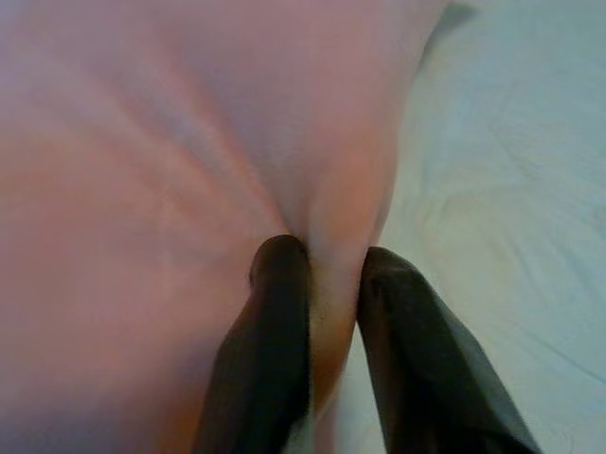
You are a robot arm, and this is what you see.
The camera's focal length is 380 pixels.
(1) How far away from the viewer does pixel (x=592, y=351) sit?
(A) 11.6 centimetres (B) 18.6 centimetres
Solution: (B)
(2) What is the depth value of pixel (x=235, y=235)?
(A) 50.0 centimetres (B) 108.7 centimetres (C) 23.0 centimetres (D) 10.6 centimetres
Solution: (D)
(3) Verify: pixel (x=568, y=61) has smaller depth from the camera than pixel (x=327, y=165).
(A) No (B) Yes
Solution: (A)
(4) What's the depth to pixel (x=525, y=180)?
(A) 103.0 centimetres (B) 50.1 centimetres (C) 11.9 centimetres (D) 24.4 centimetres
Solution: (D)
